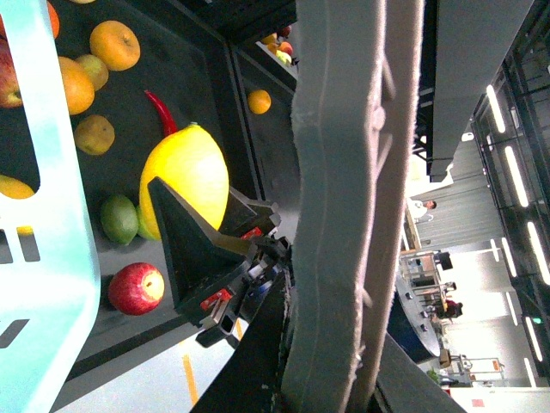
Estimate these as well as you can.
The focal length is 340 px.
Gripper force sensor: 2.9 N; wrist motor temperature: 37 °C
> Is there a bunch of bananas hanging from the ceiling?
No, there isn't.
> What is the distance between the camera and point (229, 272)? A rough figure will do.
Estimated at 7 inches.
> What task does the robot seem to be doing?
It seems to be picking up fruit from a dark bin.
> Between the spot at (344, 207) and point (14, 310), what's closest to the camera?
The spot at (344, 207) sits closer.
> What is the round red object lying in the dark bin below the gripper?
It looks like a red apple.
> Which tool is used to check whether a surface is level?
A spirit level
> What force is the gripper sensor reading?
2.9 N
